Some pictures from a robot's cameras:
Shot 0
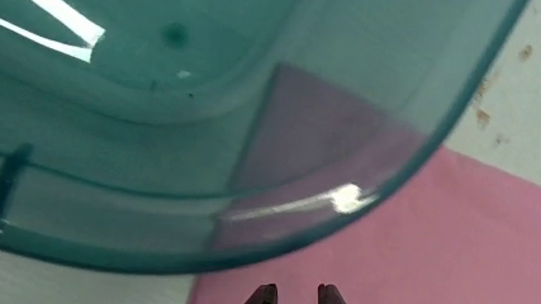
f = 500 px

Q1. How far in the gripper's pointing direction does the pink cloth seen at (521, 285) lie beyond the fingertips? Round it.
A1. 6 centimetres.

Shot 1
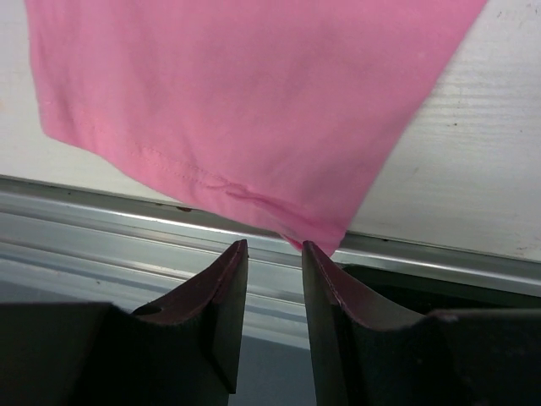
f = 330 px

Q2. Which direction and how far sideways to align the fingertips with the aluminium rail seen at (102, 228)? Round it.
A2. 11 centimetres to the left.

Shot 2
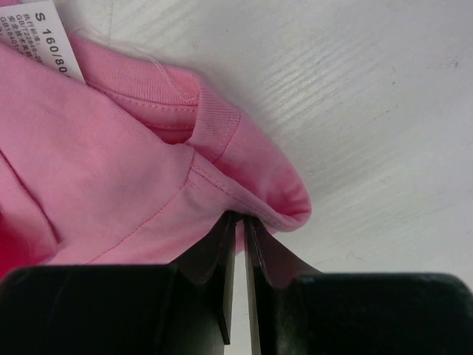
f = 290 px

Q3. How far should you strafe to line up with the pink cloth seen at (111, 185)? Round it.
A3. 6 centimetres to the left.

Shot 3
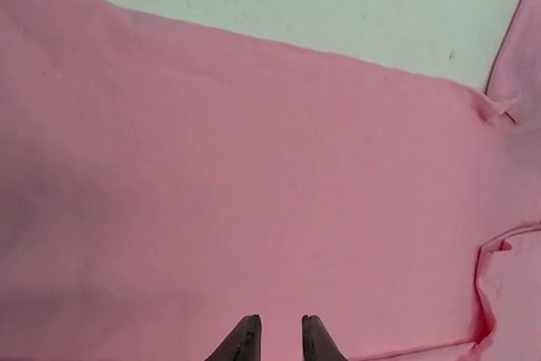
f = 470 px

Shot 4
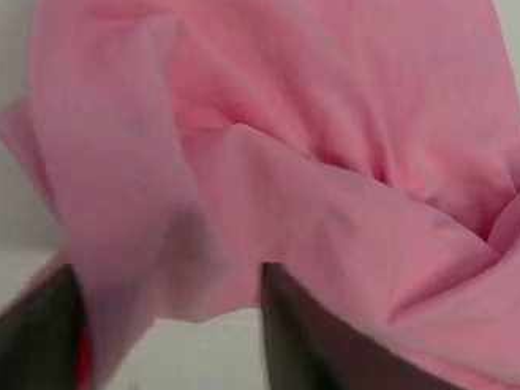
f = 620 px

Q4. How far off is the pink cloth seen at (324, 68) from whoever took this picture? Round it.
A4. 25 centimetres.

